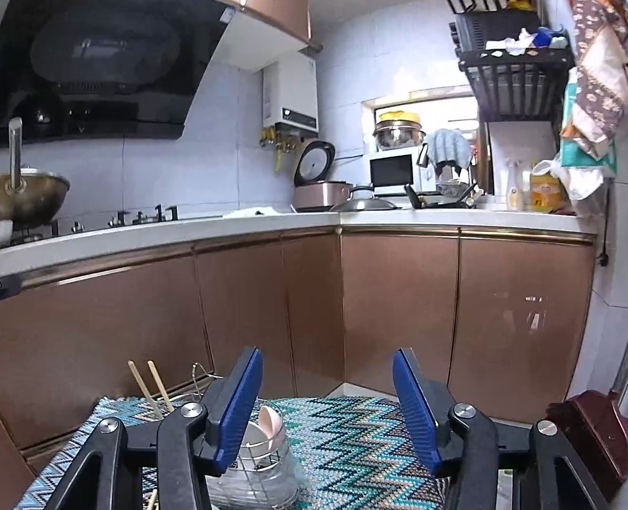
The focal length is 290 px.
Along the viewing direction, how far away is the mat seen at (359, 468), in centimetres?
31.0

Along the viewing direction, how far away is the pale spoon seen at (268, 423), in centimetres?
25.1

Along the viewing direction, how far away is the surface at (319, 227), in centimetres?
100.4

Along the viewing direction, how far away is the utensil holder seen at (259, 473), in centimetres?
23.1

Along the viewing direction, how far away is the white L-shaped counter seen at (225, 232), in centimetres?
70.2

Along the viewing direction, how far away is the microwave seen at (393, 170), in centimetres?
147.3

